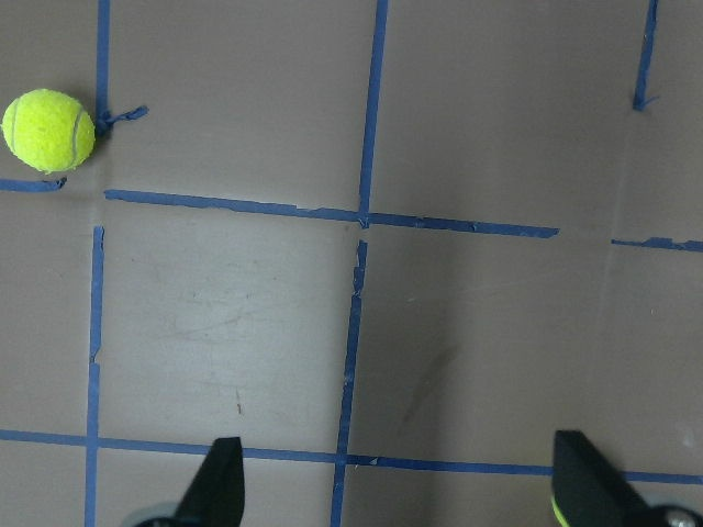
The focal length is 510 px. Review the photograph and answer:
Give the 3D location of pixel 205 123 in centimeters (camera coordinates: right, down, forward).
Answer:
(-13.4, -12.5, 45.5)

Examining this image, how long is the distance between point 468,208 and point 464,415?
0.669ft

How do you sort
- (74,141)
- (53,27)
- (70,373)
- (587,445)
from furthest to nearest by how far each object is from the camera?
(70,373) → (53,27) → (74,141) → (587,445)

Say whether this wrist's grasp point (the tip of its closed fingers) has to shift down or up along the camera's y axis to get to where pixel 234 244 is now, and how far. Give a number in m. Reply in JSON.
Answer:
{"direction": "up", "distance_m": 0.075}

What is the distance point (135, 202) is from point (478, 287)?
327 millimetres

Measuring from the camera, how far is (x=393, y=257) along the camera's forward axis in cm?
47.8

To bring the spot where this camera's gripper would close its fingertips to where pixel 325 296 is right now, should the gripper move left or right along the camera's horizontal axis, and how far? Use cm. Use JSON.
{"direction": "left", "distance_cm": 4.1}

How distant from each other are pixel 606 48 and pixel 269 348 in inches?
16.36

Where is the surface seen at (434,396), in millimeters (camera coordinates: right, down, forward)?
(76, 132, 498)

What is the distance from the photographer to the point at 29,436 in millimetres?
488

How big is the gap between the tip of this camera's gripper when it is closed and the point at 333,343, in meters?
0.329

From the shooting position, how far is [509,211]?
1.559ft

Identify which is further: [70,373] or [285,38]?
[70,373]

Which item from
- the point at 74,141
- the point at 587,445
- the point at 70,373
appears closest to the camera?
the point at 587,445

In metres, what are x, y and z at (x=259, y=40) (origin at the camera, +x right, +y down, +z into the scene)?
(-0.085, -0.196, 0.447)

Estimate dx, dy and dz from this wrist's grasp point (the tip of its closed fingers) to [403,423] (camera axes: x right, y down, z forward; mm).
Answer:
(35, 100, 340)

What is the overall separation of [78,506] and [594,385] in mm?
524

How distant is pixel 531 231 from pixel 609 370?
162mm

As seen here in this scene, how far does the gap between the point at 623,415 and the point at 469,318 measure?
18.8 centimetres

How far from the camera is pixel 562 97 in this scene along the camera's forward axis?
1.519ft

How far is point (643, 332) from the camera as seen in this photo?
0.496 meters

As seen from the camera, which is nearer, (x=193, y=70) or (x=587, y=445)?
(x=587, y=445)

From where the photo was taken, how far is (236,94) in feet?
1.484

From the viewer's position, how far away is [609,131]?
0.469 m

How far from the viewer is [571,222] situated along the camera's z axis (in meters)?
0.479

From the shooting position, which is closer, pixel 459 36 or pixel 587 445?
pixel 587 445

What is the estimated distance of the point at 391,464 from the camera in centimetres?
50.6
